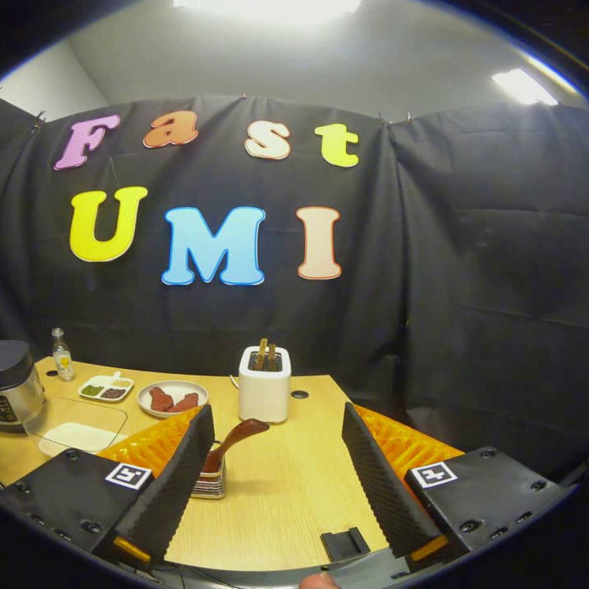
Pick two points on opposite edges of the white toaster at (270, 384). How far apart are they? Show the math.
Actual size ≈ 12.1 cm
Opposite edges: (239, 383), (290, 385)
Size in pixels = √((290 − 239)² + (385 − 383)²) = 51 px
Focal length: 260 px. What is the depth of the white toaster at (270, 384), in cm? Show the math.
Depth = focal length × actual size / size in pixels = 260 × 12.1 / 51 = 61.7 cm
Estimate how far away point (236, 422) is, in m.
0.59
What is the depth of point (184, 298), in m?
0.90
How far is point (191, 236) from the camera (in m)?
0.88
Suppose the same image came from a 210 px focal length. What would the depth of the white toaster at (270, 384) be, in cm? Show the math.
Depth = focal length × actual size / size in pixels = 210 × 12.1 / 51 = 49.8 cm
